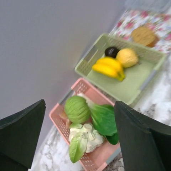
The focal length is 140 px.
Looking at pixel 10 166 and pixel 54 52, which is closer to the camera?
pixel 10 166

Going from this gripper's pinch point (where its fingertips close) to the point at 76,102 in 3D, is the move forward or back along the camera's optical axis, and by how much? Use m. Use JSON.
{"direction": "forward", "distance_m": 0.328}

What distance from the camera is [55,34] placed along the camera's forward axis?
0.488m

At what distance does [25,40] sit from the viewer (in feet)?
1.385

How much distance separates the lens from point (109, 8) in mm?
639

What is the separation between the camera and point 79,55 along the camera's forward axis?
0.604 metres

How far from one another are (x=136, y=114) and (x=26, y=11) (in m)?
0.425

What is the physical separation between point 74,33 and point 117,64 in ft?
0.672

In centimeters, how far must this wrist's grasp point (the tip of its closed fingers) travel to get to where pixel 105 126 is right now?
32.6

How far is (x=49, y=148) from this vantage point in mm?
599

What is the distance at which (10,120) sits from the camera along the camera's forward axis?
3.59 inches

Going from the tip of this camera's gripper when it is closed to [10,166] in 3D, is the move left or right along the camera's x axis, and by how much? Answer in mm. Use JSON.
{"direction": "left", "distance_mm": 38}

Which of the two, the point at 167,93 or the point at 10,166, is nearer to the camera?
the point at 10,166

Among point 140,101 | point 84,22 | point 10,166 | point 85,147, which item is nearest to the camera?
point 10,166

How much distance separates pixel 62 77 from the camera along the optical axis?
580 millimetres

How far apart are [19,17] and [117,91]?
414mm

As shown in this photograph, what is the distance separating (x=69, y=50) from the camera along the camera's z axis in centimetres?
55.9

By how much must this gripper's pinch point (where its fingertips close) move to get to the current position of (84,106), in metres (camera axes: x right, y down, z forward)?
(0.001, 0.050, 0.327)

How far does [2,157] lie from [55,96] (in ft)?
1.725

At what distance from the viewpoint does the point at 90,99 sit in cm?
59.6

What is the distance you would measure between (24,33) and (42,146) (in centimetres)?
48.0

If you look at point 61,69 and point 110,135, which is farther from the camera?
point 61,69

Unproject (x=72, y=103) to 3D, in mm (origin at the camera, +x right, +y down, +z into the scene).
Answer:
(-46, 63, 476)

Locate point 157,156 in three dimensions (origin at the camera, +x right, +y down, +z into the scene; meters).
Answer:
(0.032, 0.032, 0.062)

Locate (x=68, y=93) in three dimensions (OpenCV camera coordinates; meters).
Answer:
(-0.068, 0.033, 0.571)

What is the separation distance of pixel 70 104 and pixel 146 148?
416mm

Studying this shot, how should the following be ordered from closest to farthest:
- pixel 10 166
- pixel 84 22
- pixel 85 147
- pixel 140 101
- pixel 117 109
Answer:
pixel 10 166, pixel 117 109, pixel 85 147, pixel 140 101, pixel 84 22
